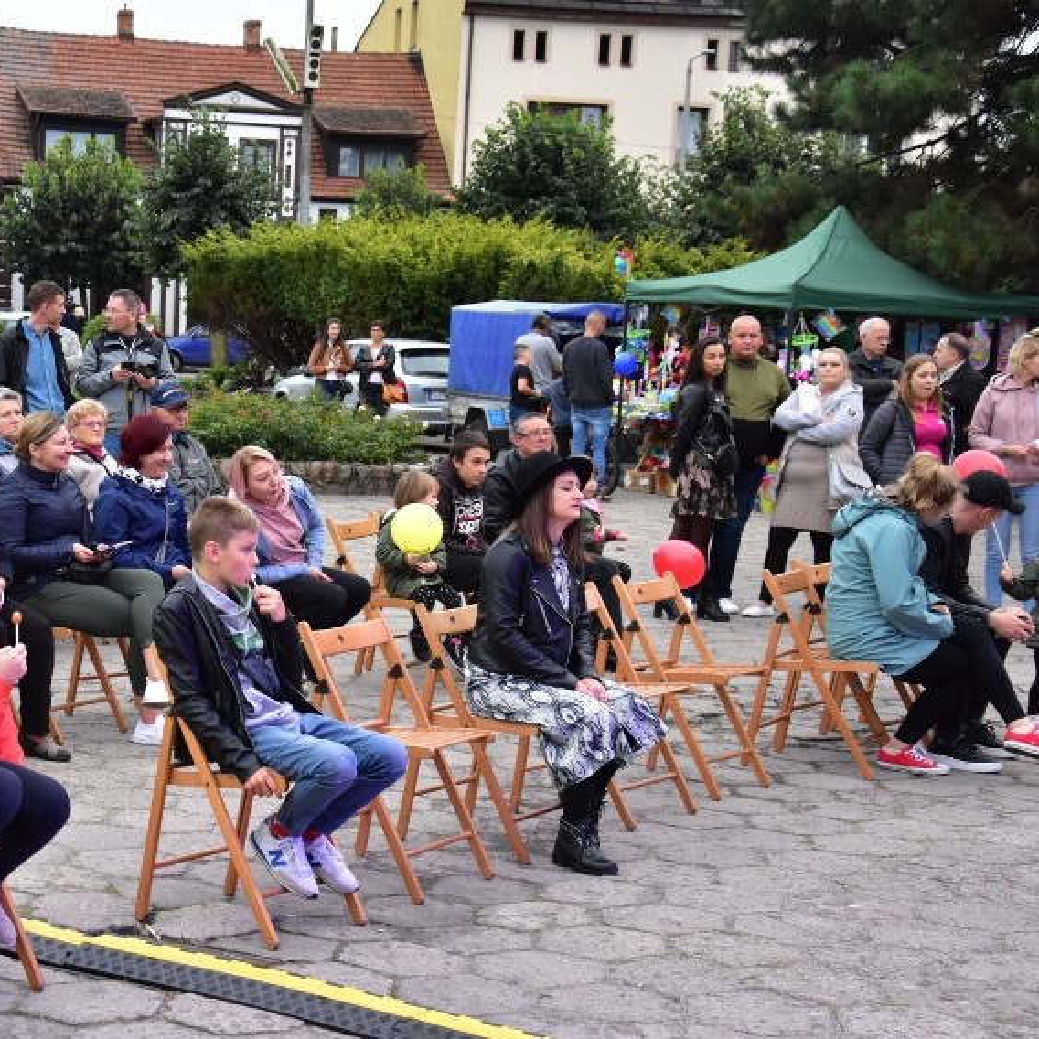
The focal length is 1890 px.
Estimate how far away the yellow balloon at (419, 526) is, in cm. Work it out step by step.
Edge pixels: (390, 529), (443, 529)
Actual size ≈ 26.6 cm
Size in pixels = 443 − 390 = 53 px
Distance = focal length × actual size ÷ size in pixels = 1890 × 26.6 ÷ 53 = 948.6 cm
